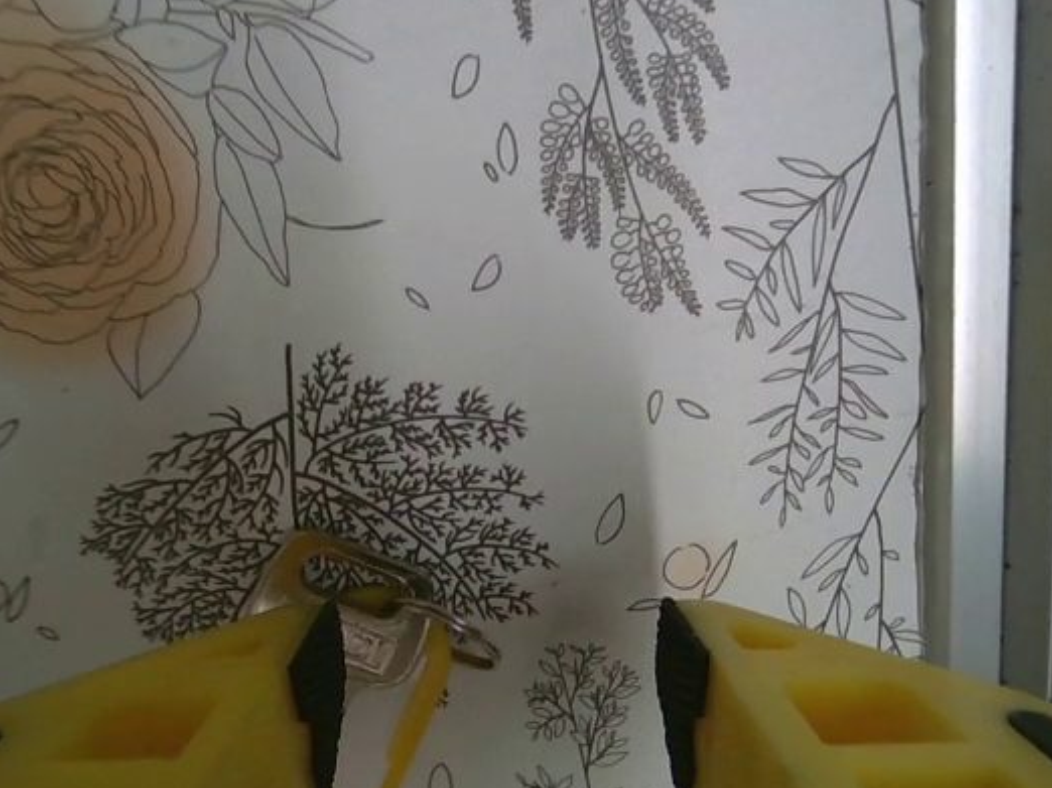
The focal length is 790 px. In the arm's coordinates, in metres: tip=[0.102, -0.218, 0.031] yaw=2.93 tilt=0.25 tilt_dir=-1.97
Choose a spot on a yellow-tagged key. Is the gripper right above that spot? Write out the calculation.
Yellow-tagged key: pixel (373, 637)
Spot straight below the gripper: (493, 559)
Error right in the image ≈ -0.017 m
Error up in the image ≈ -0.010 m
Image right, in the arm's axes = (cos(yaw), sin(yaw)) = (cos(2.93), sin(2.93)) = (-0.978, 0.210)
Image up, in the arm's axes = (-sin(yaw), cos(yaw)) = (-0.210, -0.978)
Move = error right × image right + error up × image up = -0.017 × (-0.978, 0.210) + (-0.010) × (-0.210, -0.978) = (0.019, 0.006) m
New position = tip + move = (0.102, -0.218) + (0.019, 0.006) = (0.121, -0.212) m
Length of the move = √(0.019² + 0.006²) = 0.01992 m
Lined up (within 0.02 m)? 0.01992 < 0.02, so yes
